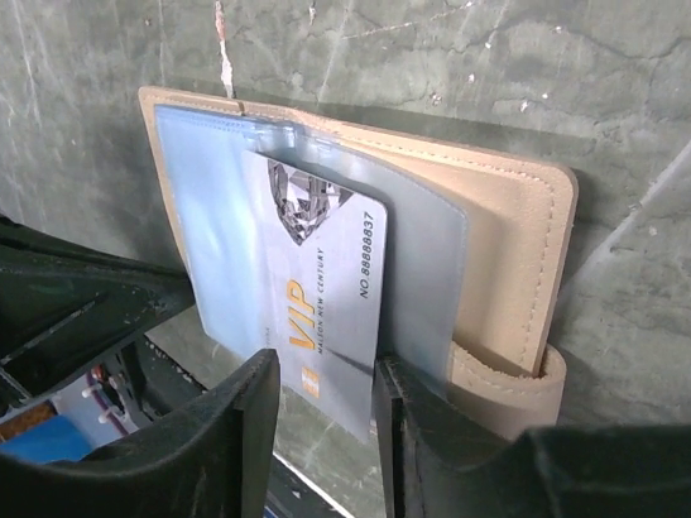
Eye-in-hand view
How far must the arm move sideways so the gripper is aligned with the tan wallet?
Right: 3.9cm
